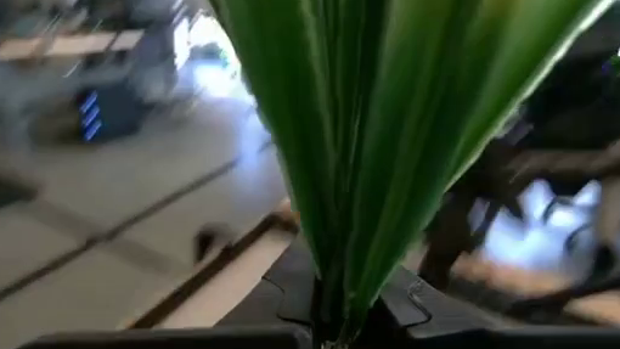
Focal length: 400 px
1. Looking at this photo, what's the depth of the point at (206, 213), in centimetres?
248.6 cm.
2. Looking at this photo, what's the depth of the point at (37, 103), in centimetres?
288.9 cm.
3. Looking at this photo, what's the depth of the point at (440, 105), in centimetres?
6.7 cm.
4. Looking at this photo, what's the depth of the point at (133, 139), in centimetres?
341.0 cm.
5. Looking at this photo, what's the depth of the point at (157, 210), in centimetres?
243.7 cm.
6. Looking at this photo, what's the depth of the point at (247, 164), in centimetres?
319.9 cm.
